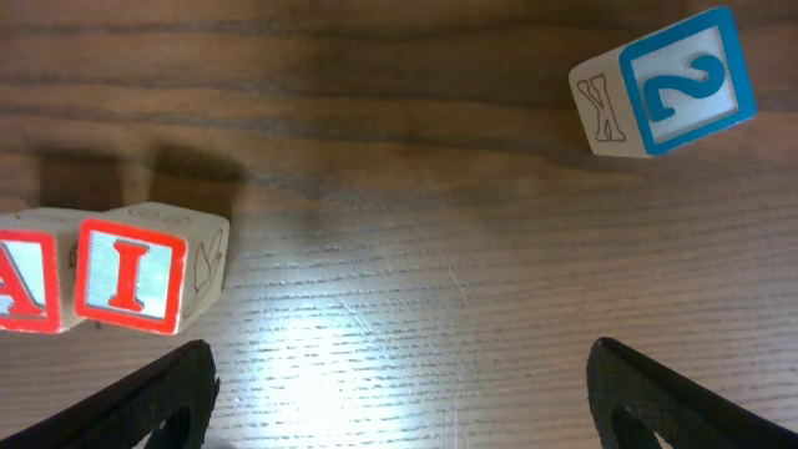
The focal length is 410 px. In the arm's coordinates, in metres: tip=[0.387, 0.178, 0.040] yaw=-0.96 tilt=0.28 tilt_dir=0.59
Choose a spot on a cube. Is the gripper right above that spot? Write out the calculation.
Cube: pixel (40, 230)
Spot straight below the gripper: (394, 300)
Gap right in the picture: about -0.096 m
Gap up in the picture: about 0.030 m
Picture right, in the arm's axes = (cos(yaw), sin(yaw)) = (cos(-0.96), sin(-0.96)) = (0.574, -0.819)
Picture up, in the arm's axes = (-sin(yaw), cos(yaw)) = (0.819, 0.574)
Move = gap right * picture right + gap up * picture up = -0.096 * (0.574, -0.819) + 0.030 * (0.819, 0.574) = (-0.031, 0.096) m
New position = tip + move = (0.387, 0.178) + (-0.031, 0.096) = (0.356, 0.274) m
Length of the move = sqrt((-0.031)^2 + 0.096^2) = 0.101 m
Lined up (within 0.02 m)? 0.101 >= 0.02, so no
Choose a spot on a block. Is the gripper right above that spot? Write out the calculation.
Block: pixel (663, 92)
Spot straight below the gripper: (394, 300)
Gap right in the picture: about 0.069 m
Gap up in the picture: about 0.067 m
Picture right, in the arm's axes = (cos(yaw), sin(yaw)) = (cos(-0.96), sin(-0.96)) = (0.574, -0.819)
Picture up, in the arm's axes = (-sin(yaw), cos(yaw)) = (0.819, 0.574)
Move = gap right * picture right + gap up * picture up = 0.069 * (0.574, -0.819) + 0.067 * (0.819, 0.574) = (0.094, -0.018) m
New position = tip + move = (0.387, 0.178) + (0.094, -0.018) = (0.481, 0.160) m
Length of the move = sqrt(0.094^2 + (-0.018)^2) = 0.096 m
Lined up (within 0.02 m)? 0.096 >= 0.02, so no
